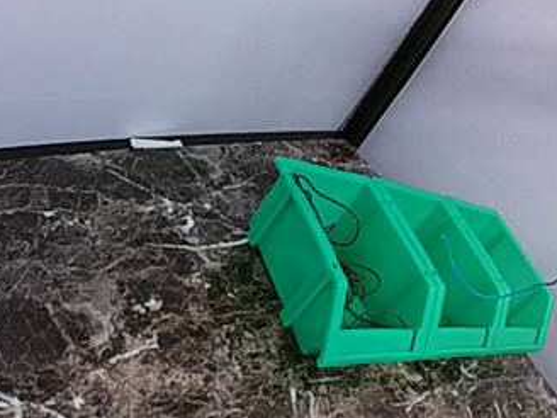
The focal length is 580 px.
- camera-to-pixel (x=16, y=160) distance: 46 cm
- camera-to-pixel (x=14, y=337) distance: 34 cm
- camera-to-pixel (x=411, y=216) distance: 64 cm
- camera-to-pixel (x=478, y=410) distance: 54 cm
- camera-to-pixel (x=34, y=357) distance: 34 cm
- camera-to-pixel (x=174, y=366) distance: 39 cm
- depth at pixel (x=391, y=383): 50 cm
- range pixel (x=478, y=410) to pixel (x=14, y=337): 44 cm
